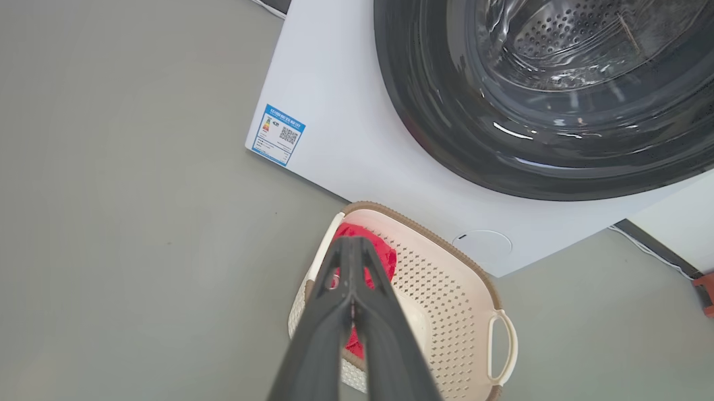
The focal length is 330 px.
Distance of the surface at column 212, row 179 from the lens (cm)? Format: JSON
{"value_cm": 53.0}
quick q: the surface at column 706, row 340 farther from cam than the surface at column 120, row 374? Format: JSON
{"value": true}
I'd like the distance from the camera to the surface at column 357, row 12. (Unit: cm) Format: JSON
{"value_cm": 37.0}
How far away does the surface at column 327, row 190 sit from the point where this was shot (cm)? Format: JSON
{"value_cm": 62.1}
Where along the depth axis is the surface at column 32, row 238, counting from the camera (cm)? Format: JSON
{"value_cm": 38.1}
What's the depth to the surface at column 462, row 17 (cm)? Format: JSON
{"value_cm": 36.4}
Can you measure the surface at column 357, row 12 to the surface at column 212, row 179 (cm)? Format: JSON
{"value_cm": 33.3}
